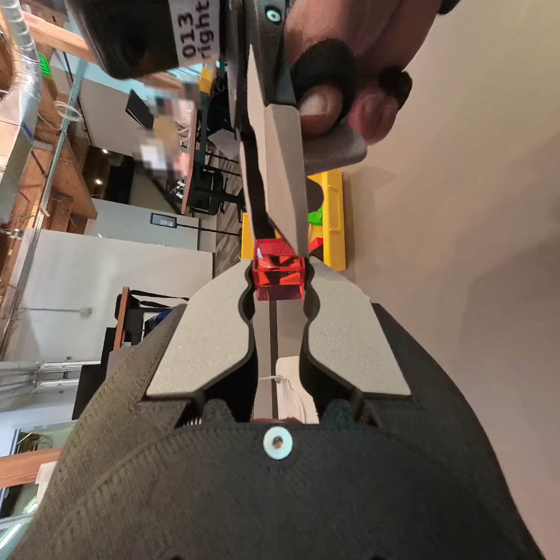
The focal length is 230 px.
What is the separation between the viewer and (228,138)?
10.616 ft

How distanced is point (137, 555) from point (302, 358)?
53 millimetres

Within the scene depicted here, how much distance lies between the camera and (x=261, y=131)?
0.355 ft

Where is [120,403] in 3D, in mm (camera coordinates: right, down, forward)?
(-41, 31, 60)

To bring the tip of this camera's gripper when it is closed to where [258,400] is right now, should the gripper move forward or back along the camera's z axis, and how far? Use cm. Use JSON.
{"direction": "forward", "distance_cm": 54.6}

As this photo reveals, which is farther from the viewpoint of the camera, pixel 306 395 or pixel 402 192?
pixel 306 395

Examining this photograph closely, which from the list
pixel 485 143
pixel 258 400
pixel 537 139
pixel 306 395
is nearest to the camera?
pixel 537 139

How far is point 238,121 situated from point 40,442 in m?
4.927

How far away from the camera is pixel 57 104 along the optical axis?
394.3cm

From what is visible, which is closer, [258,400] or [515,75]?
[515,75]

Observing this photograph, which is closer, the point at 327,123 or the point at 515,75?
the point at 327,123

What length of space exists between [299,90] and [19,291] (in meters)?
5.071

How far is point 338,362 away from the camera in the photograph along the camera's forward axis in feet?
0.229

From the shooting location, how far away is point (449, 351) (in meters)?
0.249

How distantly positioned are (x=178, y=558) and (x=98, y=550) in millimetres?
13

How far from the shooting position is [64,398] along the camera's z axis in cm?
340.4

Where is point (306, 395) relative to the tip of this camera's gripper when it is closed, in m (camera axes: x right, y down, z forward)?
(0.053, 0.241, 0.325)

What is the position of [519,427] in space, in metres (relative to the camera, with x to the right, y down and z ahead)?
(0.200, 0.123, 0.197)

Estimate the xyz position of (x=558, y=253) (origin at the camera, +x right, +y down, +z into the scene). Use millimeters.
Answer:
(220, -21, 186)

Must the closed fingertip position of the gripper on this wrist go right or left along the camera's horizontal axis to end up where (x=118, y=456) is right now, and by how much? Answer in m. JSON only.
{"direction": "left", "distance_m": 0.035}

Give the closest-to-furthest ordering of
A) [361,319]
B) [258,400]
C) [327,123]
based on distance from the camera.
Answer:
[361,319] < [327,123] < [258,400]

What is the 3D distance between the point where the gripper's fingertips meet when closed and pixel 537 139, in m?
0.255

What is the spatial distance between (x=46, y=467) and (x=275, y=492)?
1.920m

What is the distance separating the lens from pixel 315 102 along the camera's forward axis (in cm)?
10.8

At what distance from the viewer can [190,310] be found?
0.090 metres

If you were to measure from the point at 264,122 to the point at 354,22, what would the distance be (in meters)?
0.069

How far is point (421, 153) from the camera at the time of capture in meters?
0.298
